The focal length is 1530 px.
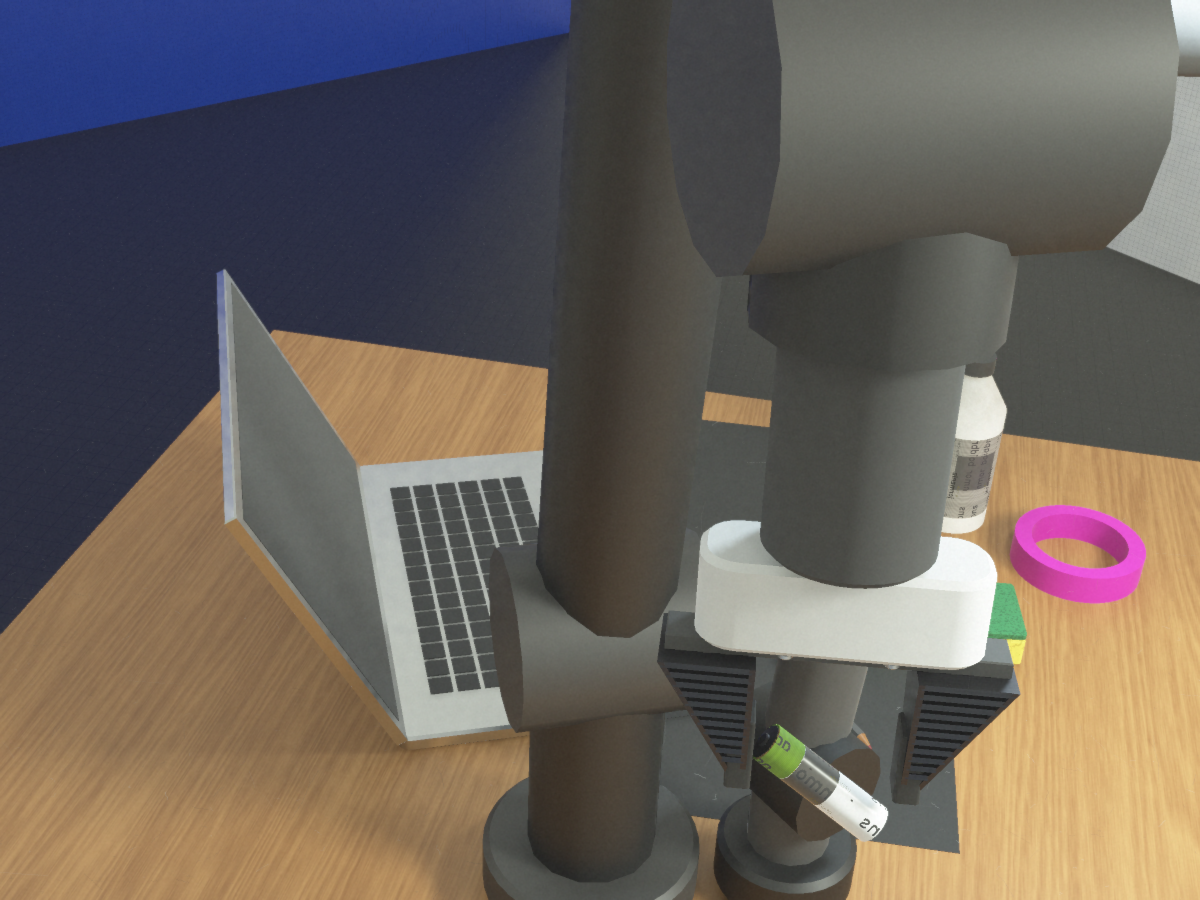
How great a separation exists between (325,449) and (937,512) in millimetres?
810

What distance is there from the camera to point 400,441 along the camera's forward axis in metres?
1.364

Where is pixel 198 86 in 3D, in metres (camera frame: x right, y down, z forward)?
(-1.142, -1.034, 4.361)

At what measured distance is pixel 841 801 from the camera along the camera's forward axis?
51.9 centimetres

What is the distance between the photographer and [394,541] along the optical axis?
121.2 cm

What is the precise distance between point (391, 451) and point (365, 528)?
0.155 meters

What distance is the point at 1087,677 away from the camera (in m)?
1.122

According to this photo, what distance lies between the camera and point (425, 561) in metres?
1.191

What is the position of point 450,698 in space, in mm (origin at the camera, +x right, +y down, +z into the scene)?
(-103, 171, 1056)

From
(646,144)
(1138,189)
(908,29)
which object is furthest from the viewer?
(646,144)

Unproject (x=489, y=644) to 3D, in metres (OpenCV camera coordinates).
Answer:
(-0.080, 0.140, 1.106)

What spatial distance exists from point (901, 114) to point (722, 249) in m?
0.067

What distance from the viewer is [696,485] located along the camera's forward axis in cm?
132.1

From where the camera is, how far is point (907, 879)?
3.112 ft

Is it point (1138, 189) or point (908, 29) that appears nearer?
point (908, 29)

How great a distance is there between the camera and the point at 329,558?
1.056 meters

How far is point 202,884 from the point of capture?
3.028 feet

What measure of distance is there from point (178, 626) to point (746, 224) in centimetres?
82.9

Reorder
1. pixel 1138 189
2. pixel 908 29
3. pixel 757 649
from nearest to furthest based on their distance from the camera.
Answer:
1. pixel 908 29
2. pixel 1138 189
3. pixel 757 649

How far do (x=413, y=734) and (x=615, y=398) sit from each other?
1.362 ft

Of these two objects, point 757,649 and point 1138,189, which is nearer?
point 1138,189

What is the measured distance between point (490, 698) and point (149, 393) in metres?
2.118

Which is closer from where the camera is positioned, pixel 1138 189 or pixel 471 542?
pixel 1138 189
